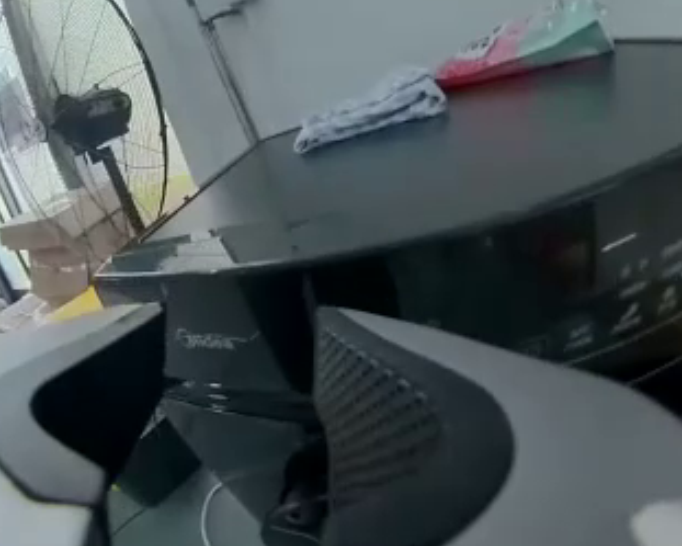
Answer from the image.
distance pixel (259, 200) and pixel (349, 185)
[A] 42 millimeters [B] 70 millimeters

B

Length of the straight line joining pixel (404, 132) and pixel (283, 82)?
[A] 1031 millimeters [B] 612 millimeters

B

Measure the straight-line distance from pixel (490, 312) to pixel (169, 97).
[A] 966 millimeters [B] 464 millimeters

A

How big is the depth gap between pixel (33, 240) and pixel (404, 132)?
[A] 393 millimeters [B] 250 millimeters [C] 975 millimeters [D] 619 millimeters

D

